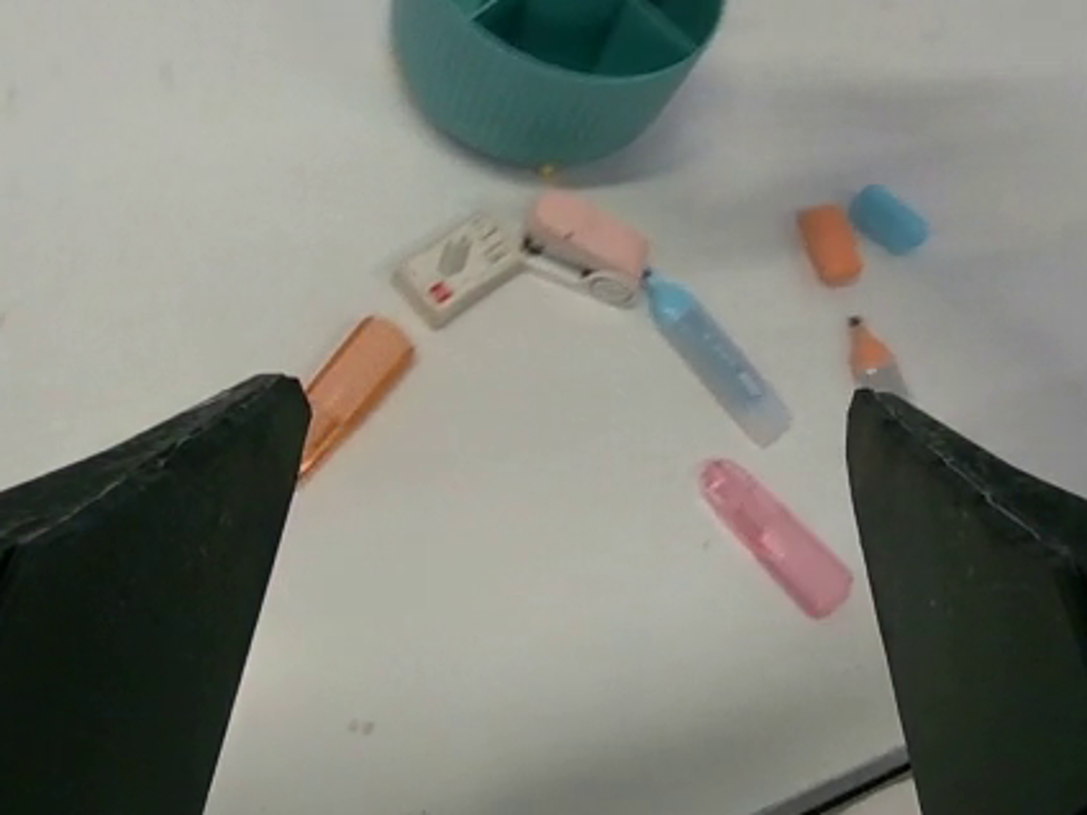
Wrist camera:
Please compare the blue cap at (880,216) and the white eraser at (470,260) and say which is nearer to the camera. Answer in a sentence.
Answer:
The white eraser sits closer.
camera to the pink highlighter at (801,562) distance pls
Measure in inches. Tell me briefly.
Answer:
Approximately 17.8 in.
Does a 2 in opening suffice to grasp the white eraser at (470,260) across its width? Yes or no?
Answer:
yes
how long is the white eraser at (470,260)
Measure in inches. Tell me briefly.
Answer:
Maybe 2.4 in.
Could you tell me how far apart the orange highlighter at (373,357) and the white eraser at (470,260) really are (inches)? Answer in a sentence.
Answer:
That's roughly 2.5 in.
